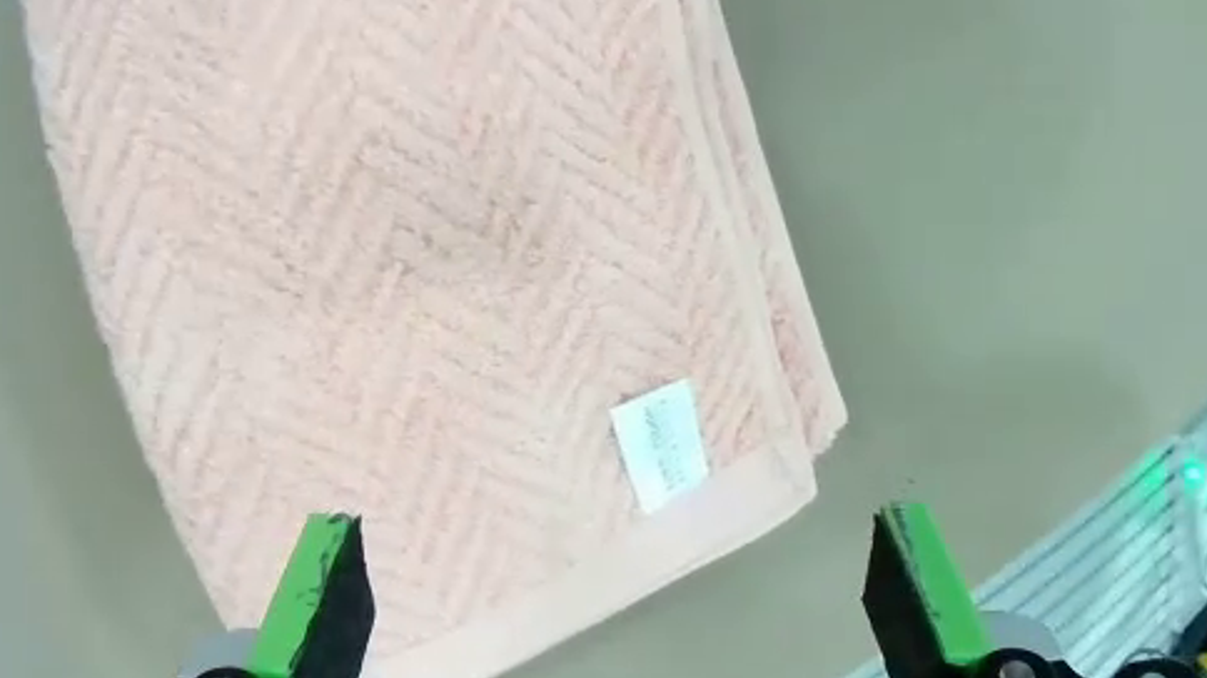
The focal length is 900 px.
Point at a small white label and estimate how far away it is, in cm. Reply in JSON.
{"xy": [659, 442], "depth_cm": 27.1}
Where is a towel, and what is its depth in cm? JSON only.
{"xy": [417, 190], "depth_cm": 23.5}
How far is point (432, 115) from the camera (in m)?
0.23
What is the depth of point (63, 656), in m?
0.24
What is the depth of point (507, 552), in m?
0.25
